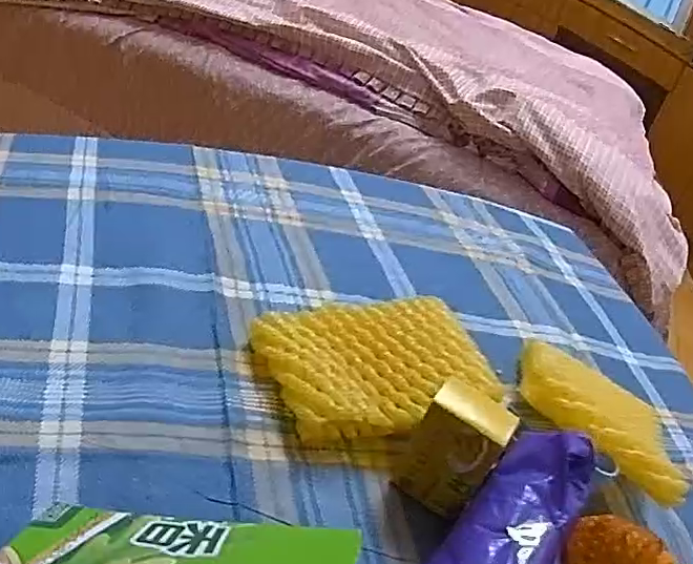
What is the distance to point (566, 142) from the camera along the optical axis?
0.83m

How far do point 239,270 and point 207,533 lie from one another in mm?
178

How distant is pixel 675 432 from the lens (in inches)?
12.47

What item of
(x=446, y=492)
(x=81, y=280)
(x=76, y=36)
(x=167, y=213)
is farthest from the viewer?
(x=76, y=36)

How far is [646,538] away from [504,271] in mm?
200

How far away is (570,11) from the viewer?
2813 mm

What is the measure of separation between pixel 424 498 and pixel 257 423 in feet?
0.20

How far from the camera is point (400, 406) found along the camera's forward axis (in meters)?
0.21

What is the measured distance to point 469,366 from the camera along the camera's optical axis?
22.9 centimetres

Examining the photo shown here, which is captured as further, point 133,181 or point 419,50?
point 419,50

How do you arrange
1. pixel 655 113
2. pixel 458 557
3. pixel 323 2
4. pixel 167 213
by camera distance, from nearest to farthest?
pixel 458 557 → pixel 167 213 → pixel 323 2 → pixel 655 113

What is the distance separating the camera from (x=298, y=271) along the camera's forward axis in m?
0.29

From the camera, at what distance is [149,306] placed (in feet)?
0.79

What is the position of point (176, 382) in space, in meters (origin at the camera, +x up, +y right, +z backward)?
(-0.034, -0.057, -0.211)

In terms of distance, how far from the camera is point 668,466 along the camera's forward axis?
0.22 metres

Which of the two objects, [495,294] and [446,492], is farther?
[495,294]

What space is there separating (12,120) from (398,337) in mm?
1173

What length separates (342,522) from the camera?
0.620ft

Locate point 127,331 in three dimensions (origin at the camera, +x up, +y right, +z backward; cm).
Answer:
(-1.7, -7.8, -22.3)

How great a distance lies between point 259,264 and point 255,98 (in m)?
0.70

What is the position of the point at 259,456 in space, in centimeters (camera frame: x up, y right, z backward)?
(-5.5, -2.7, -19.8)

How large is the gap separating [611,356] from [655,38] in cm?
302.0

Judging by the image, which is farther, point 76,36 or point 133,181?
point 76,36
